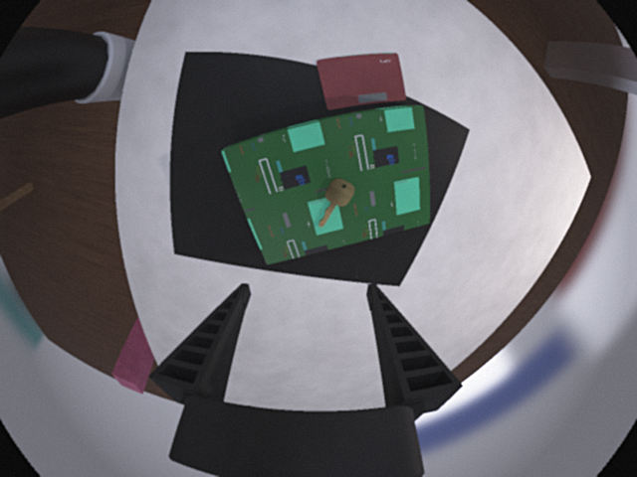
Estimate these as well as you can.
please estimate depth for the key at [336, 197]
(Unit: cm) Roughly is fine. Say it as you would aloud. Twenty-one centimetres.
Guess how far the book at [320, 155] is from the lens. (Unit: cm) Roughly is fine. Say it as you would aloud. Nineteen centimetres.
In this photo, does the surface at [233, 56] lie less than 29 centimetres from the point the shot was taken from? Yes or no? Yes.
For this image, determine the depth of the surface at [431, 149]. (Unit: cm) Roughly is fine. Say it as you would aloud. Twenty-three centimetres.
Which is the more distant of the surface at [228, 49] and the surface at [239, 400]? The surface at [239, 400].
